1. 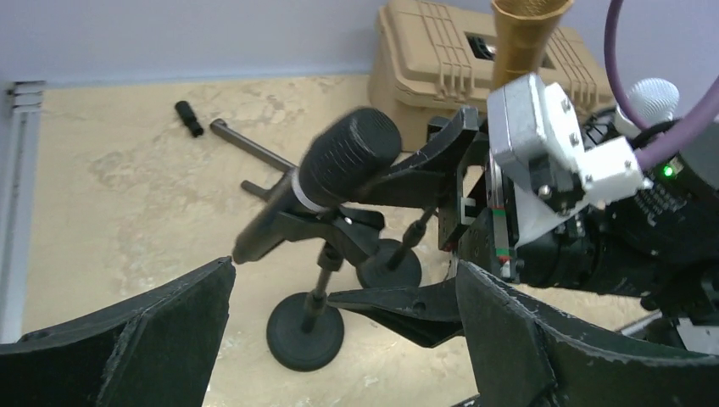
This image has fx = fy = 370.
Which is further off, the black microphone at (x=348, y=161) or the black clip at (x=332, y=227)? black clip
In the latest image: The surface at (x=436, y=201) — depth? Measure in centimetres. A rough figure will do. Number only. 29
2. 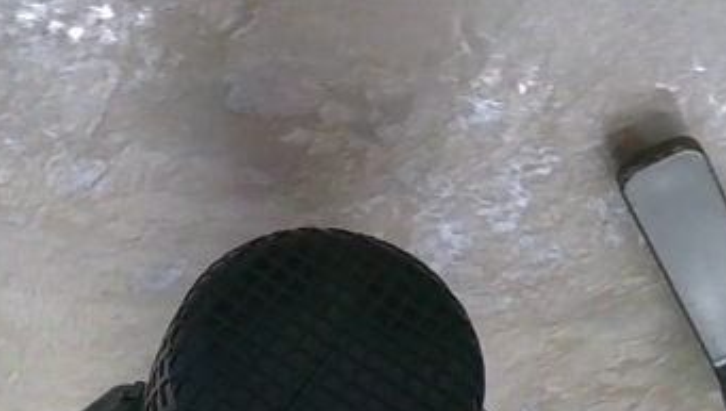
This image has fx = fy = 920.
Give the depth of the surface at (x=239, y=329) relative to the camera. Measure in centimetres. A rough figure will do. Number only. 12
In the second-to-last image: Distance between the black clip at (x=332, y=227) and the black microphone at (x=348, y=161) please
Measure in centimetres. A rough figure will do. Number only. 8
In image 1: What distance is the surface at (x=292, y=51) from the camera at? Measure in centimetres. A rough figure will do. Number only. 79
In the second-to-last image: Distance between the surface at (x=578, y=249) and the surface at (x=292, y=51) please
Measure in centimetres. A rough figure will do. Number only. 74
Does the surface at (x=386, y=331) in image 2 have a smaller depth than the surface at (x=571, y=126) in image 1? Yes
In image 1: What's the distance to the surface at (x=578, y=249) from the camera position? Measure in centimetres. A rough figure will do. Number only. 21
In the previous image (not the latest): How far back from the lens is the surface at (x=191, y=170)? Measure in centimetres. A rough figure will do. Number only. 62
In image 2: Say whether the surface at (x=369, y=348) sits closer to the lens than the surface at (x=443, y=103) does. Yes
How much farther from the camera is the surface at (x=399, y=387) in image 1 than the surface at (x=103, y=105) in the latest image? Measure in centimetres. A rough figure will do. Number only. 35
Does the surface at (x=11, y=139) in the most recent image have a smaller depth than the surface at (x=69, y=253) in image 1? Yes
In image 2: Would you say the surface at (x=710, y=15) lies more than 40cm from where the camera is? No
